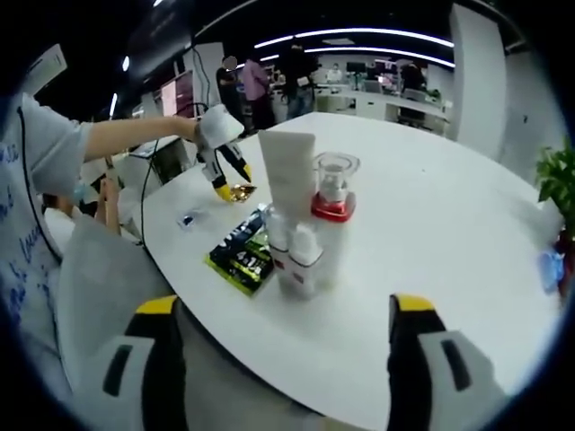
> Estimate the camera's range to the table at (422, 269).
22.1 centimeters
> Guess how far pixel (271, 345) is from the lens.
18.1 centimeters
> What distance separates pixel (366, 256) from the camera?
26.0 centimeters
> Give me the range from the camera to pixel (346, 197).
16.2 centimeters
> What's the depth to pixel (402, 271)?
22.8 centimeters
